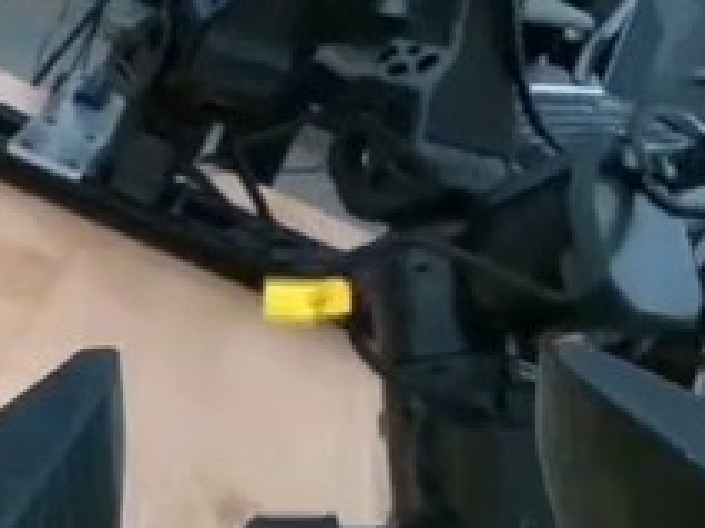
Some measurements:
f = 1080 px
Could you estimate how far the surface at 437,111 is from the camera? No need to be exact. Depth: 45 cm.
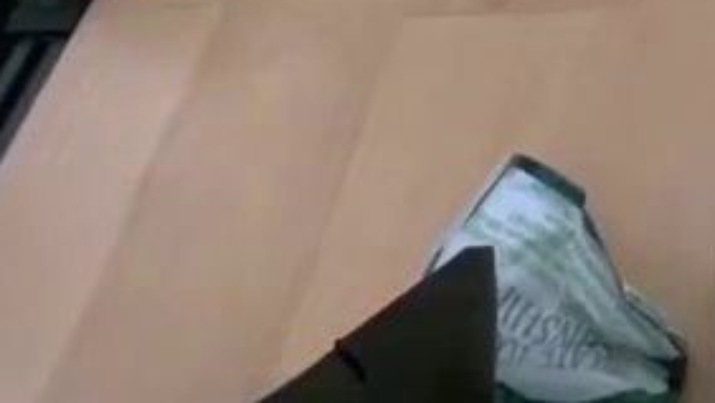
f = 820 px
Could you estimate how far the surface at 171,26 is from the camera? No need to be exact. Depth: 19 cm.
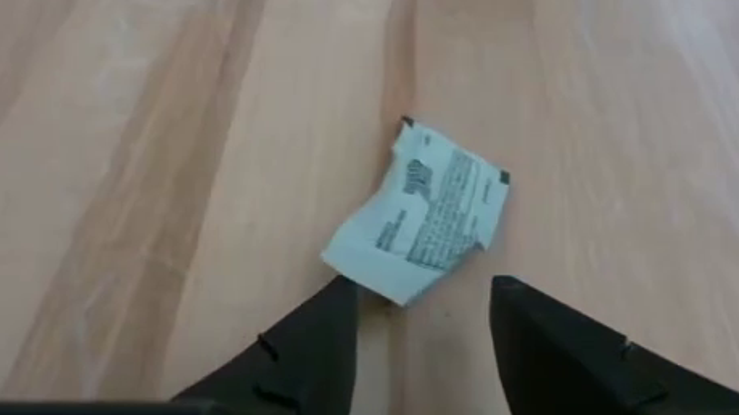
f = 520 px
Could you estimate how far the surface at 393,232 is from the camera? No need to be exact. Depth: 12 cm.
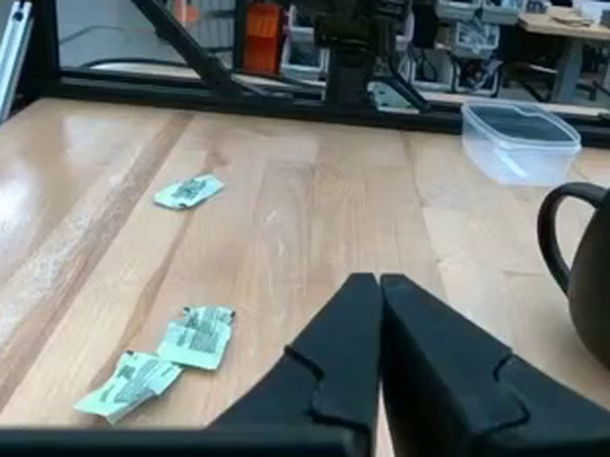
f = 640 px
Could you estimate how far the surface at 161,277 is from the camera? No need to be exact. Depth: 42 cm.
